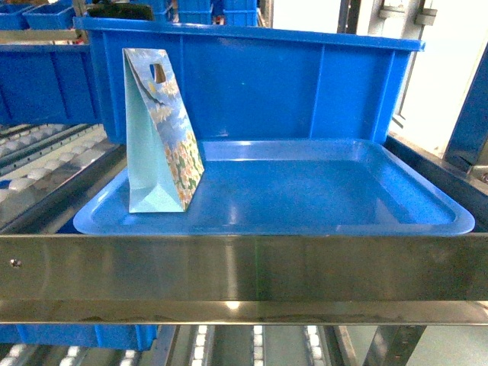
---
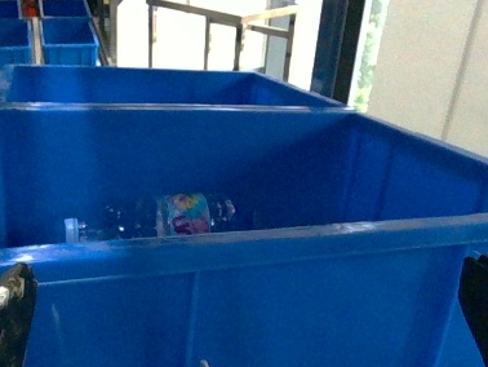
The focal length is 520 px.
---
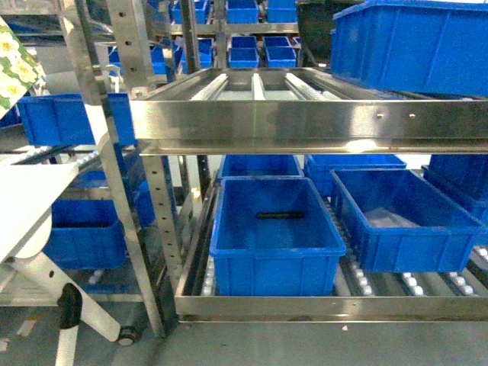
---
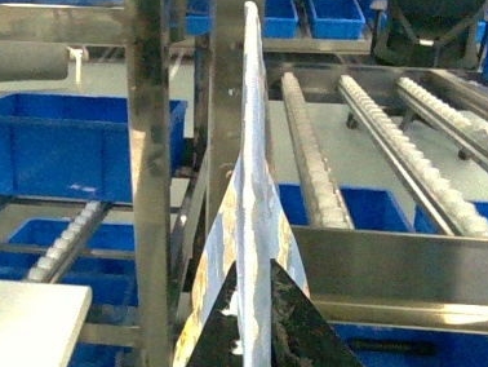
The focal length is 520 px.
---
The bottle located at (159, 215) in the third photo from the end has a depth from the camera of 588mm.
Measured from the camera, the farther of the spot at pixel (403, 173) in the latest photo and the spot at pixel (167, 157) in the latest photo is the spot at pixel (403, 173) in the latest photo.
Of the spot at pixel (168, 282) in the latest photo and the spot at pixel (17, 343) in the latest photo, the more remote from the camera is the spot at pixel (168, 282) in the latest photo.
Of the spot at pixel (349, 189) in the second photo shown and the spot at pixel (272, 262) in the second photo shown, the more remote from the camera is the spot at pixel (349, 189) in the second photo shown.
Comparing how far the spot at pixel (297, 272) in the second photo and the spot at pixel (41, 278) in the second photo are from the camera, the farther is the spot at pixel (297, 272) in the second photo.
